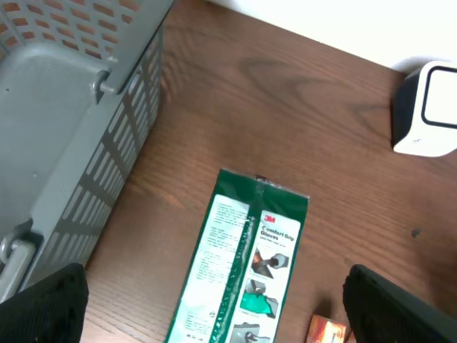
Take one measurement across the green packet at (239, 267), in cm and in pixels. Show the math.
Physical span ~ 13.5 cm
Endpoints: (194, 254), (289, 283)
Span in pixels = sqrt((289 - 194)**2 + (283 - 254)**2) = 99 px
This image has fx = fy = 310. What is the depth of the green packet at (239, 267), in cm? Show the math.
Distance from the camera = focal length * physical span / span in pixels = 310 * 13.5 / 99 = 42.3 cm
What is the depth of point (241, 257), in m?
0.421
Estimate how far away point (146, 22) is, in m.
0.204
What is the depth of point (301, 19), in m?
0.508
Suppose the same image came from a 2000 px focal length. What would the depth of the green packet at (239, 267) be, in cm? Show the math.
Distance from the camera = focal length * physical span / span in pixels = 2000 * 13.5 / 99 = 272.7 cm
